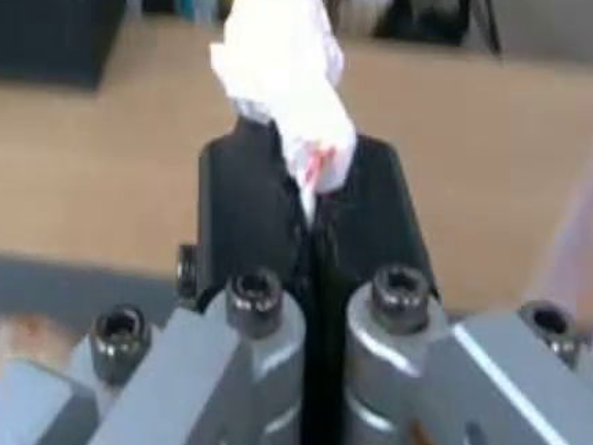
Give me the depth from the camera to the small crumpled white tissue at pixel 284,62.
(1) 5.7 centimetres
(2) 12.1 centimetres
(2)
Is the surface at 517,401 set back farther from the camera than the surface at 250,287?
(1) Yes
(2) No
(2)
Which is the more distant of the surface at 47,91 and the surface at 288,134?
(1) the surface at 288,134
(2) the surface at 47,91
(2)
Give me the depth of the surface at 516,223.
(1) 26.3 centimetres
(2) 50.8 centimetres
(2)
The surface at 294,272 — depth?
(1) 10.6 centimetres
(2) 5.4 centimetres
(1)
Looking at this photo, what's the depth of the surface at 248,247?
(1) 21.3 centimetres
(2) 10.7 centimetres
(2)
